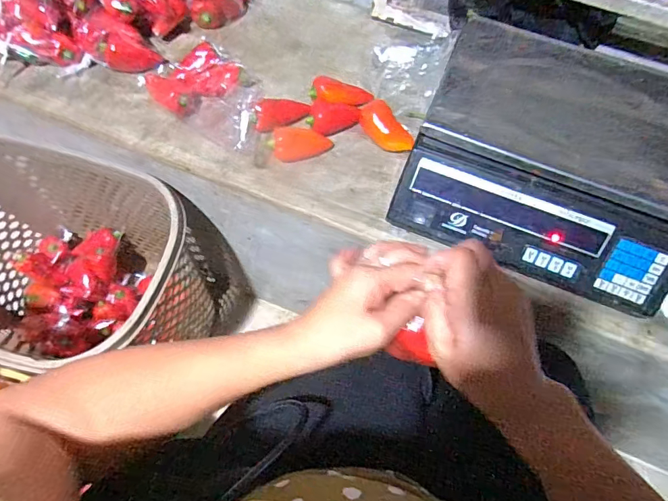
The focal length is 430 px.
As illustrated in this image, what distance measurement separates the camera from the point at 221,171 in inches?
24.11

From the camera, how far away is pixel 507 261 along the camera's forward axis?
542 mm

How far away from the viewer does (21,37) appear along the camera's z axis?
63.5 cm

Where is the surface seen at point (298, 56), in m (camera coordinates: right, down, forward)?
(-0.059, -0.326, 0.728)

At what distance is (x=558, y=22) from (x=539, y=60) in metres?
0.18

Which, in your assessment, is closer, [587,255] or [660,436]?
[587,255]

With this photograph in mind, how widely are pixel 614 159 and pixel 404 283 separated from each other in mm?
349

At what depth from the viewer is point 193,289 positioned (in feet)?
2.52

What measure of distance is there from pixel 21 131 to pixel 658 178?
3.143 ft

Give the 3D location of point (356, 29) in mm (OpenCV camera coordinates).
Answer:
(39, -381, 749)

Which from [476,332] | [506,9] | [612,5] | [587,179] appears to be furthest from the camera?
[506,9]

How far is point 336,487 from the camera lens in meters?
0.28

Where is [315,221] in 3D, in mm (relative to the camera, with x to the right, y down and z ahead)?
(-25, -40, 589)

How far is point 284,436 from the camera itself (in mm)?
392

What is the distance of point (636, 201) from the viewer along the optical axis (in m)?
0.50

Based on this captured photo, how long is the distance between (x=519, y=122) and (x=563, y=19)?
0.954 ft

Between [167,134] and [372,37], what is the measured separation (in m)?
0.38

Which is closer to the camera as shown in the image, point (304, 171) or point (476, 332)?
point (476, 332)

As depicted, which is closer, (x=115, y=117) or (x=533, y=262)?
(x=533, y=262)

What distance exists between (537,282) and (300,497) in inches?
15.64

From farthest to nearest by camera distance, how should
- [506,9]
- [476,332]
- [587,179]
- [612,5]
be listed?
[506,9]
[612,5]
[587,179]
[476,332]

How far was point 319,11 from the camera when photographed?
2.534 ft

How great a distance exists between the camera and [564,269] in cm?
53.2
